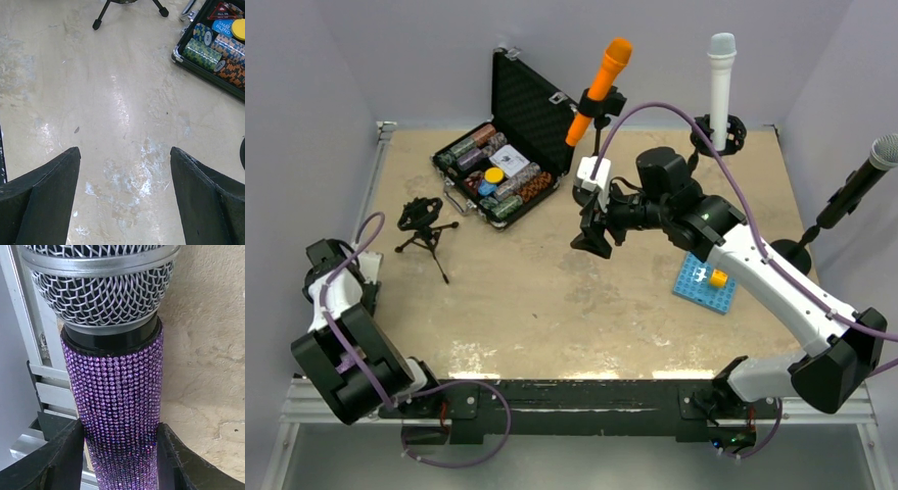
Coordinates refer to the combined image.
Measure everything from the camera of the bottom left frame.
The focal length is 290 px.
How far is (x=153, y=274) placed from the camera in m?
0.085

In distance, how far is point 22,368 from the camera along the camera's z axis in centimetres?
21.7

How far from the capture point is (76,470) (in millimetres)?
116

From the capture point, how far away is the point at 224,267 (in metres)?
0.111

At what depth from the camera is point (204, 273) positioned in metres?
0.115

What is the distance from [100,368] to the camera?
0.103 meters

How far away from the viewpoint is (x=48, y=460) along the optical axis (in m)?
0.091

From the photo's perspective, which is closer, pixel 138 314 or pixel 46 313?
pixel 138 314

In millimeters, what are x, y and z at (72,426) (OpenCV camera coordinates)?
(-23, 27, 130)

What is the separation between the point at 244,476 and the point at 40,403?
16.4cm

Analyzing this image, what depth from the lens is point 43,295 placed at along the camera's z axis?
0.092 m

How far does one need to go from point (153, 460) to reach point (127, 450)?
23mm

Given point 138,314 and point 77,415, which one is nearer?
point 138,314

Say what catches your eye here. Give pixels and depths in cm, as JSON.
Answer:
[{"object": "metal rail", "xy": [39, 350], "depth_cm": 20.3}]

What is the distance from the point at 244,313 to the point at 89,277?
0.071 meters

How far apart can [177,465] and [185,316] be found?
70 mm

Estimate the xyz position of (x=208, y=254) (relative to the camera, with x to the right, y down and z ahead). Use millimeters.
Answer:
(33, -44, 110)
